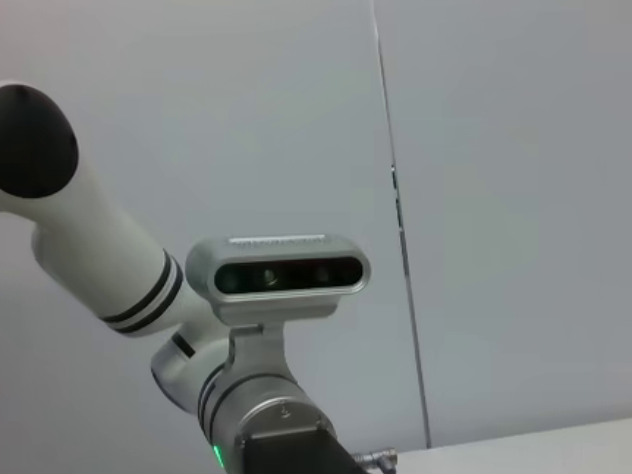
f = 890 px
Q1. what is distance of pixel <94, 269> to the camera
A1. That's 0.534 m.

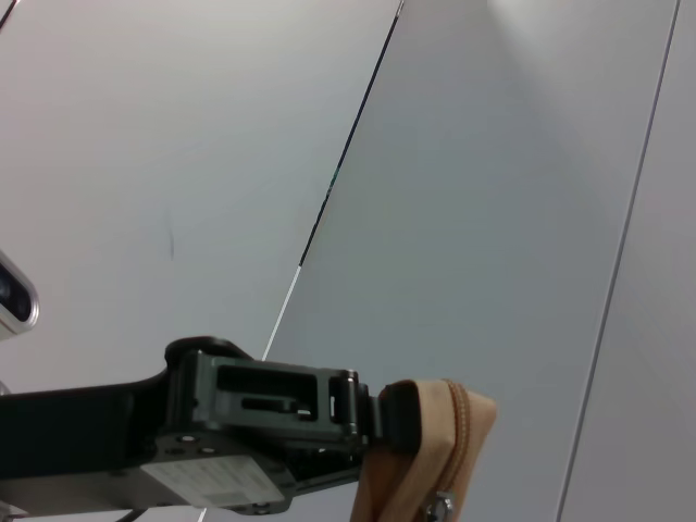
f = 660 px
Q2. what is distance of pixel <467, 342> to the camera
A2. That's 0.626 m.

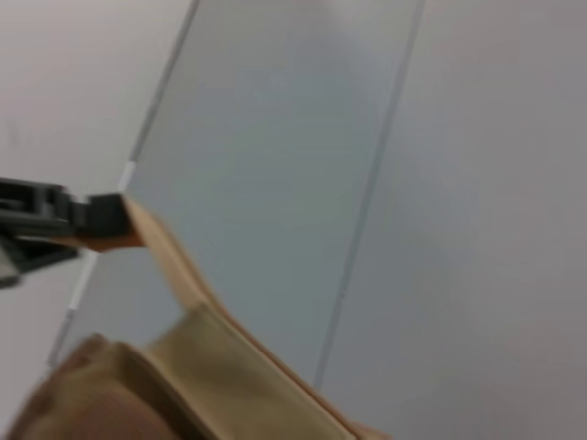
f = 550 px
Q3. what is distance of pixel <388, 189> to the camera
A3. That's 0.591 m.

